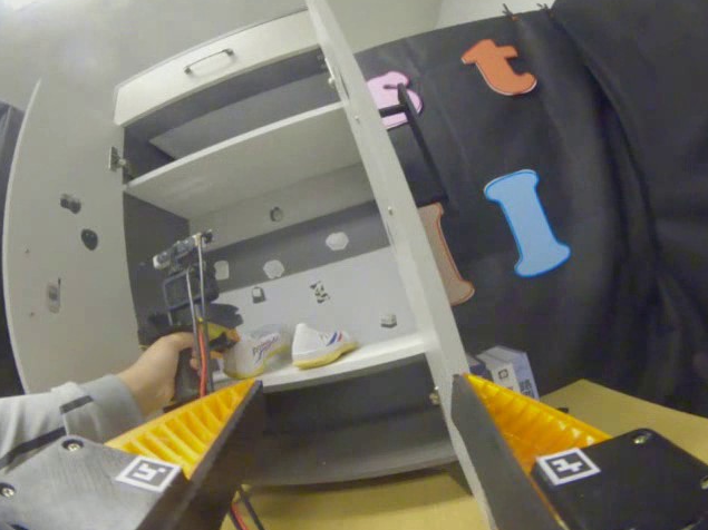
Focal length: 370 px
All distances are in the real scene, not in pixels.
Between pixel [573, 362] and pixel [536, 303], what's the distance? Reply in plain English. The distance separating pixel [573, 362] and pixel [536, 303] is roughly 232 millimetres.
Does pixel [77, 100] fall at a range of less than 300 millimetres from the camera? nope
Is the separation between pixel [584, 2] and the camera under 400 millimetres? nope
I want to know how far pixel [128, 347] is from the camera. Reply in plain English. The camera is separated from pixel [128, 347] by 503 millimetres.
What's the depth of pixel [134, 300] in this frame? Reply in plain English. The distance between the camera and pixel [134, 300] comes out to 565 millimetres.
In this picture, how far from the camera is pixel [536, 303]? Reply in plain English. Along the camera's viewing axis, pixel [536, 303] is 851 millimetres out.
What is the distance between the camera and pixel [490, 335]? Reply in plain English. From the look of it, pixel [490, 335] is 878 millimetres from the camera.
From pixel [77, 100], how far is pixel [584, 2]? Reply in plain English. Pixel [77, 100] and pixel [584, 2] sit about 1449 millimetres from each other.
